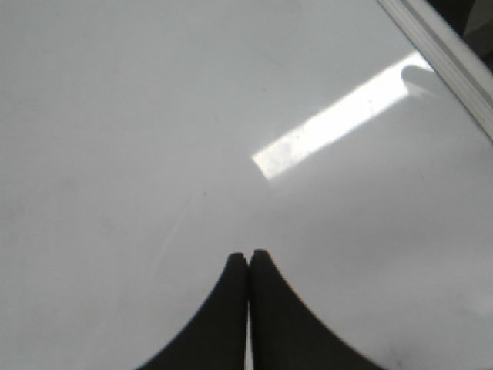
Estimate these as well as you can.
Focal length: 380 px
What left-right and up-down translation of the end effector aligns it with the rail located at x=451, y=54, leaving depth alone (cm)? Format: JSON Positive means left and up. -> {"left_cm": -12.3, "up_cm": 6.0}
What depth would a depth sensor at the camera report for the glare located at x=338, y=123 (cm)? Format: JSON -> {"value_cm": 24.7}
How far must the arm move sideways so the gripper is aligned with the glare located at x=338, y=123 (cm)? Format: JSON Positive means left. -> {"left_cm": -6.0}
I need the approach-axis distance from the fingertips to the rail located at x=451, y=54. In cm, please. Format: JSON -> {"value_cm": 14.0}
